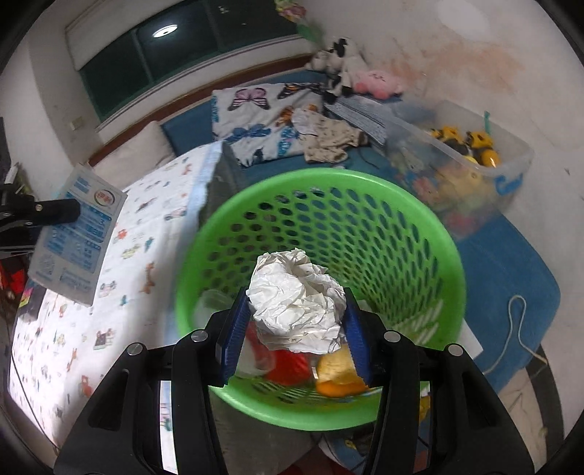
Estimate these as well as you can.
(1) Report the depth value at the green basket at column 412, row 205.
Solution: 21.7 centimetres
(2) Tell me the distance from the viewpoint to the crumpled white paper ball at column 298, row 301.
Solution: 9.5 centimetres
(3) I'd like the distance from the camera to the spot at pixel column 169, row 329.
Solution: 18.5 centimetres
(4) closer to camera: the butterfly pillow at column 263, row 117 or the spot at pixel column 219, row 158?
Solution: the spot at pixel column 219, row 158
